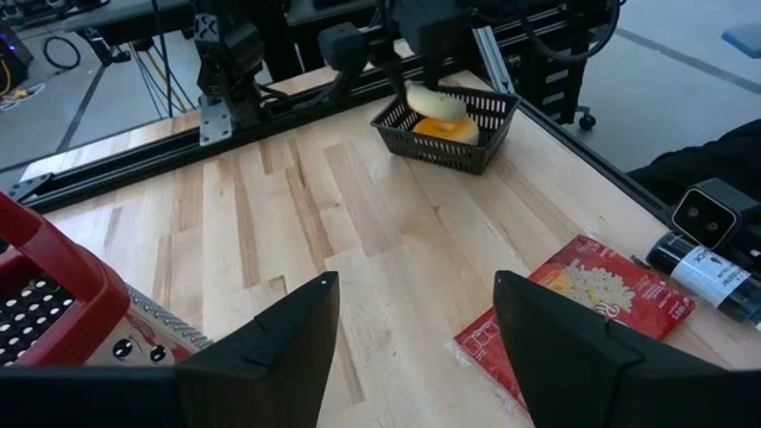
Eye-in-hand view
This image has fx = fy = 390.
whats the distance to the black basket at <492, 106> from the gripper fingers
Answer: About 42.9 cm.
